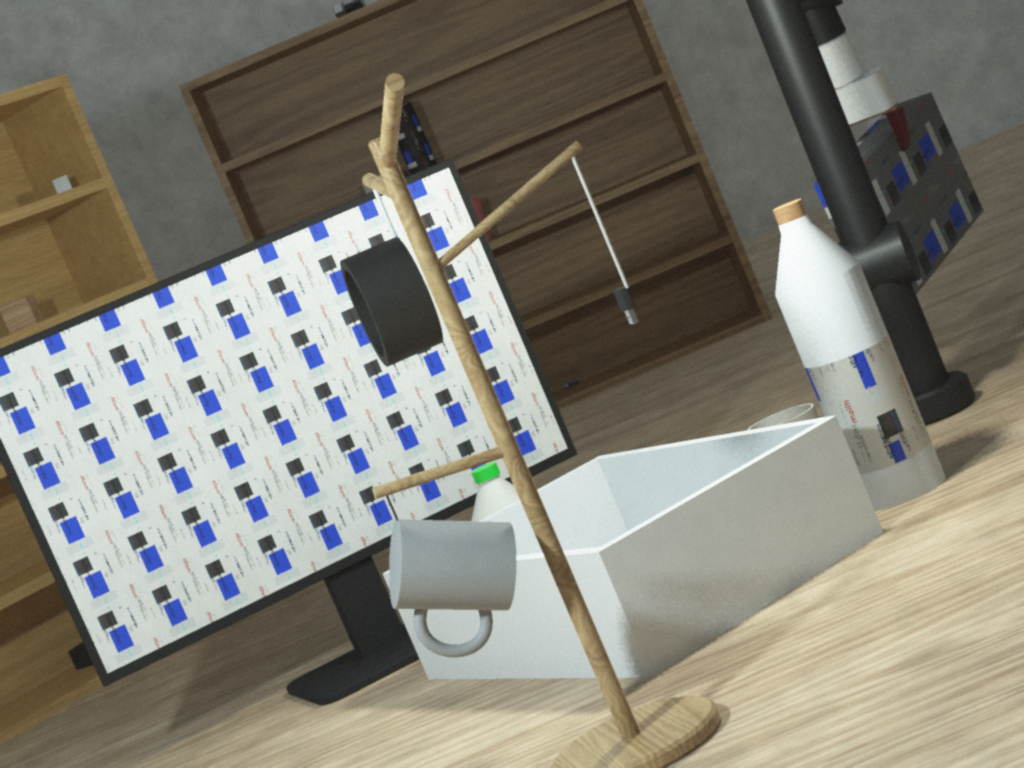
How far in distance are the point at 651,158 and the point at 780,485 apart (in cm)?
204.4

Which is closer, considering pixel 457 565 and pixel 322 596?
pixel 457 565

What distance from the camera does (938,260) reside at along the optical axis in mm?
2690

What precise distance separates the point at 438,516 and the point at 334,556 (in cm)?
12.9

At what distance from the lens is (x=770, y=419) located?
2255 millimetres

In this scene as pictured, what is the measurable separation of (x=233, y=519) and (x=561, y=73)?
1.798 meters

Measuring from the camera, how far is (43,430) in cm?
219.3

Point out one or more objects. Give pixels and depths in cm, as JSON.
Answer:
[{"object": "mug", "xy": [452, 574], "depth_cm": 154.6}, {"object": "bottle", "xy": [852, 362], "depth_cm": 201.5}]

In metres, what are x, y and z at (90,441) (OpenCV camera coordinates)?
(-0.448, 0.061, 2.210)

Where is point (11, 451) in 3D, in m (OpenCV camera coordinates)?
(-0.525, 0.071, 2.180)

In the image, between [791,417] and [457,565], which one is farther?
[791,417]

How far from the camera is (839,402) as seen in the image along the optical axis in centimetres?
203.0

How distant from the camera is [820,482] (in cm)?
192.6

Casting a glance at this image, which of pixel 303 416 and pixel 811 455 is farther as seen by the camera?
pixel 303 416

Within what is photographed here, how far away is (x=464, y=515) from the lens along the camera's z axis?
305.6 centimetres

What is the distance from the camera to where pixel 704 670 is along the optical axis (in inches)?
69.13

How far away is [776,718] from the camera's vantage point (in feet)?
5.097

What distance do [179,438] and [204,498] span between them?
0.070 m
